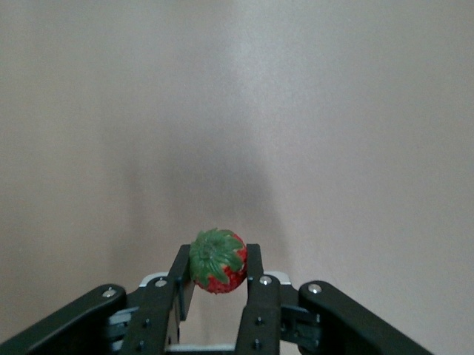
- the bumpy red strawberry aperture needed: 0.027 m
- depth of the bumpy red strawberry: 0.136 m
